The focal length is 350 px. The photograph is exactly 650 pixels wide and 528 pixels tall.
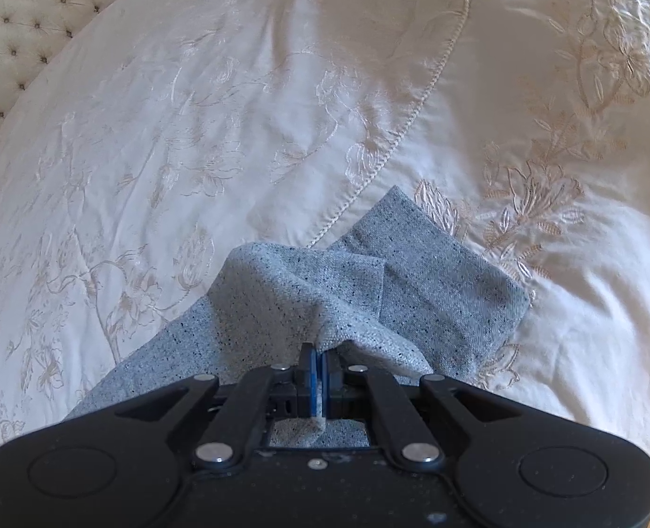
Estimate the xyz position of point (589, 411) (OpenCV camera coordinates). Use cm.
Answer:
(16.0, 8.8, 15.2)

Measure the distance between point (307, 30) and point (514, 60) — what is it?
26.1cm

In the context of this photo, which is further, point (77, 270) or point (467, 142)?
point (77, 270)

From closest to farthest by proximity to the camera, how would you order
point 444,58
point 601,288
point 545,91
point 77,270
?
point 601,288 → point 545,91 → point 444,58 → point 77,270

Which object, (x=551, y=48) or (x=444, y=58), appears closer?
(x=551, y=48)

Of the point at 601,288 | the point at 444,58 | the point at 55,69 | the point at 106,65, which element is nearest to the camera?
the point at 601,288

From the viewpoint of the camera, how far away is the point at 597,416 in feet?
0.489

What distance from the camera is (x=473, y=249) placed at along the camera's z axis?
0.757 feet

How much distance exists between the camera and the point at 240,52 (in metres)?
0.424

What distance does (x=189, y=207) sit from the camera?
1.117ft

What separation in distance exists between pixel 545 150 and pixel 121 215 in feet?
1.461

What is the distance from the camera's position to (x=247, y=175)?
33.1 centimetres

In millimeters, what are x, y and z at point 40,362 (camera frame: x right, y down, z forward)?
(-366, 126, 329)

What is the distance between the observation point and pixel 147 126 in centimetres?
44.3

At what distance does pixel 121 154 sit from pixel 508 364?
53.4cm

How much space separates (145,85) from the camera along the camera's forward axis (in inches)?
20.58

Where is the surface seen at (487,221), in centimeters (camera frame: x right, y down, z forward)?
(11.6, -3.1, 23.1)

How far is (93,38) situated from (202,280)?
4.068ft

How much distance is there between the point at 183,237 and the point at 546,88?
0.348 meters

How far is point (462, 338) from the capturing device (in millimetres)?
202

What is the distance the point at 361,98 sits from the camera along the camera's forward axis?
0.311 meters

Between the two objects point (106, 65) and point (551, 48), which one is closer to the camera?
point (551, 48)

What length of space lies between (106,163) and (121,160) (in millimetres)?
45
